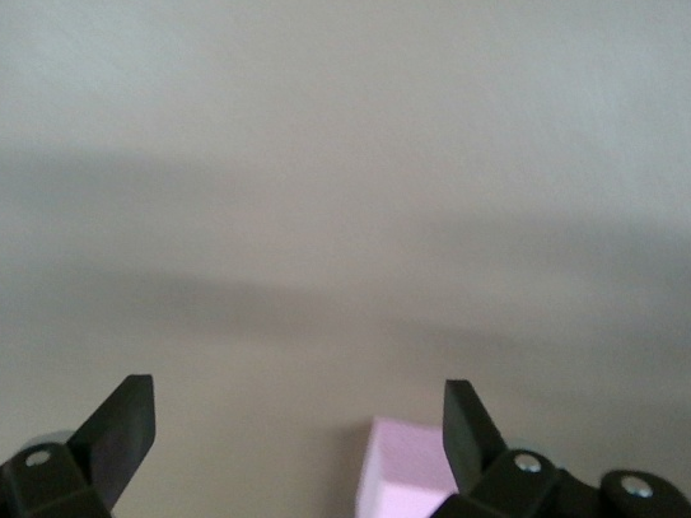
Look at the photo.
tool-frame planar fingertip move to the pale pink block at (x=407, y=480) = right by 5.1 cm / down by 8.4 cm
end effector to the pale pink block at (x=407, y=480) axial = 8.7 cm
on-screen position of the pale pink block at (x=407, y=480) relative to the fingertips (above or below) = below
